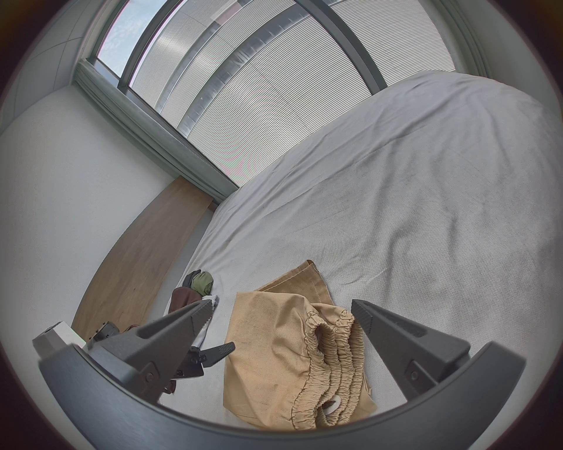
Find the distance between the surface at 368,306 and the surface at 255,151. Report lengths in m. A rough figure will do. Digits only.
=> 1.27
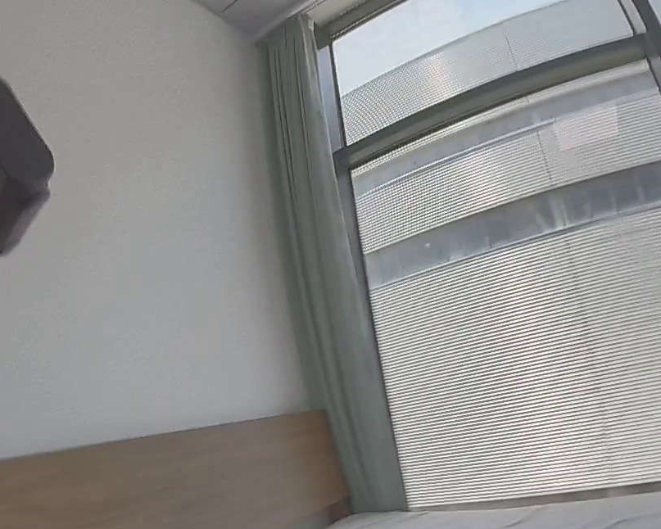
Find the distance between the surface at 147,245 and the surface at 586,56. Report lengths in m. A rough figure will do. Digits only.
=> 1.78
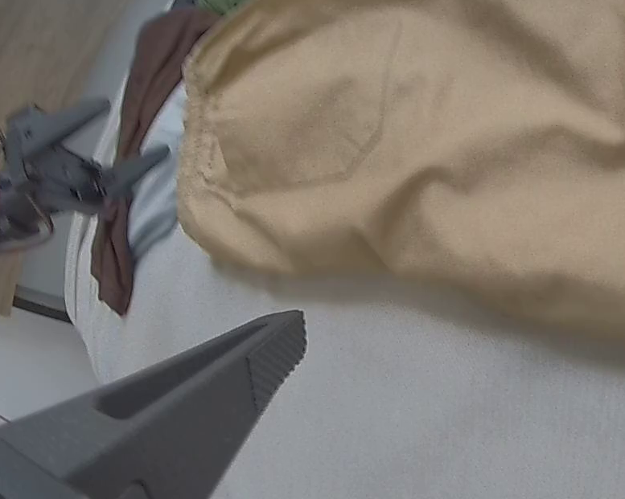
Find the distance between the surface at 528,300 and the surface at 258,97. Report lengths in m. A rough figure will do. Digits only.
=> 0.21
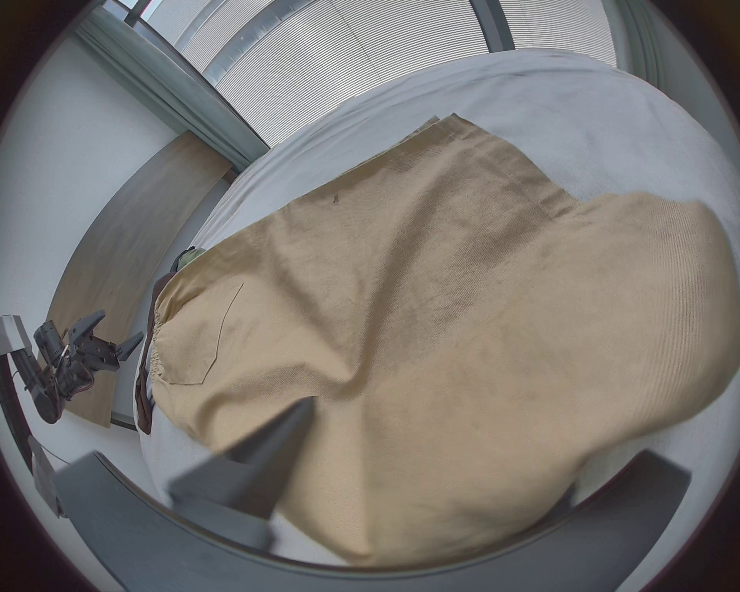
Find the distance between the surface at 374,442 and the surface at 379,350. Report lengths in m. A rough figure will do. Digits only.
=> 0.04
